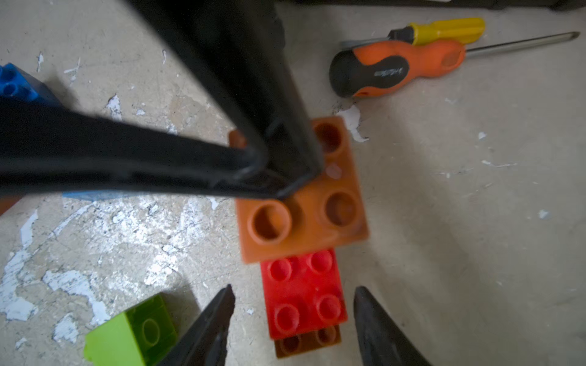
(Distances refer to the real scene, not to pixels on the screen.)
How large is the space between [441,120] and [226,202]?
0.18 m

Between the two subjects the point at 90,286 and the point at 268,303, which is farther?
the point at 90,286

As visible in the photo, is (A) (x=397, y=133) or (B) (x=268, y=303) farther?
(A) (x=397, y=133)

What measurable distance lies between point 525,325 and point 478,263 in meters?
0.05

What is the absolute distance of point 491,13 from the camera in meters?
0.20

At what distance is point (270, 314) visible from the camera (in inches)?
3.09

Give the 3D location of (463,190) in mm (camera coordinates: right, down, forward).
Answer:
(133, 6, 159)

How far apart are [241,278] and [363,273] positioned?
0.08m

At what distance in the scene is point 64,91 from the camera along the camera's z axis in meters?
0.15

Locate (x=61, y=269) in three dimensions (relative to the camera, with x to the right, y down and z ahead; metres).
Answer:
(-0.144, 0.051, 0.128)

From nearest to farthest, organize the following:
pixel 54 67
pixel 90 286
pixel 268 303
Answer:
pixel 268 303, pixel 90 286, pixel 54 67

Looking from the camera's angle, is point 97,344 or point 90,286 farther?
point 90,286

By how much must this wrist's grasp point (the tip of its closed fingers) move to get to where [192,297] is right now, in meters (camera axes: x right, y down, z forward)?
(-0.064, 0.018, 0.036)

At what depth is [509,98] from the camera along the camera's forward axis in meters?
0.18

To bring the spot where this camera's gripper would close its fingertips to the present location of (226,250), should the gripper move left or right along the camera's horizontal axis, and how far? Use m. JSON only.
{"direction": "left", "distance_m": 0.044}

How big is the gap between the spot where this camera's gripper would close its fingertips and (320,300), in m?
0.02

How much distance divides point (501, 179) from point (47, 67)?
35.8 centimetres

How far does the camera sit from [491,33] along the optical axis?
0.19 m

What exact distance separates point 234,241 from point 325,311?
3.14 inches

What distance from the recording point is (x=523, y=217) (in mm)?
159

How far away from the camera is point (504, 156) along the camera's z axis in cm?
16.8

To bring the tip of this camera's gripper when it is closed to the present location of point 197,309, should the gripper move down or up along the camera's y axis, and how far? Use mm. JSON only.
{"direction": "down", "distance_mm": 24}

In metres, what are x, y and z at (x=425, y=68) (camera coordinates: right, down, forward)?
(0.102, -0.081, 0.157)

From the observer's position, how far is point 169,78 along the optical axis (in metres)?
0.16

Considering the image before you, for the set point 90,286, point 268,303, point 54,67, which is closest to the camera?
point 268,303

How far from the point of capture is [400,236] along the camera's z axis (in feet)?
0.49

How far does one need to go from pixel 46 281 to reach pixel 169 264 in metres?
0.07
